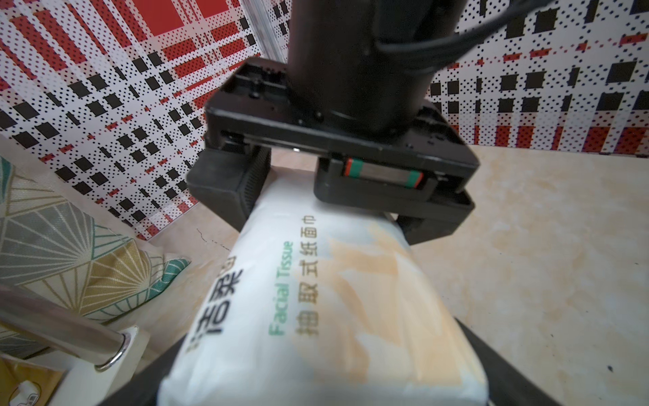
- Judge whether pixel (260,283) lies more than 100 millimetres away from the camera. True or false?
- False
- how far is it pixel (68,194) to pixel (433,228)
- Approx. 398 millimetres
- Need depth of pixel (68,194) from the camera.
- Approx. 273 millimetres
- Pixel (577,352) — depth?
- Approx. 160 millimetres
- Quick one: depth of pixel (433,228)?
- Approx. 104 millimetres
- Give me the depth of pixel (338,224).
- Approx. 89 millimetres
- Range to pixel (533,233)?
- Approx. 229 millimetres
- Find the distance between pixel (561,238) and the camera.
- Approx. 217 millimetres
